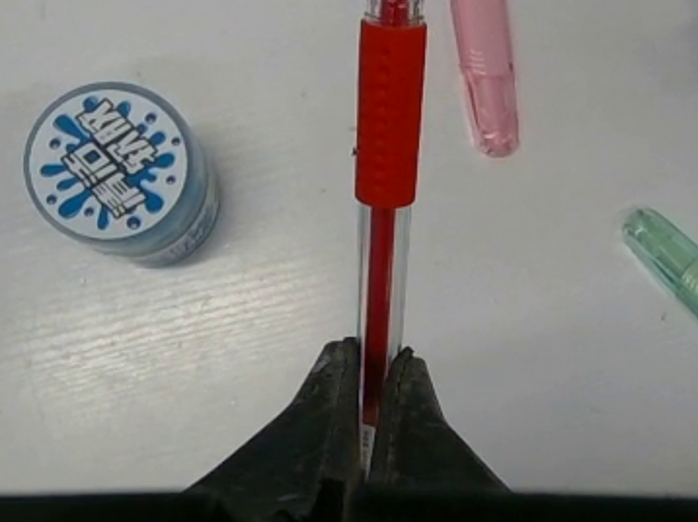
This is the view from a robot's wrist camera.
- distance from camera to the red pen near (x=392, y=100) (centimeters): 11.9
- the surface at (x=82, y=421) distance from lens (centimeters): 35.1
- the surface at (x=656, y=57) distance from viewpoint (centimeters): 38.4
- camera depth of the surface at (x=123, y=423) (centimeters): 35.2
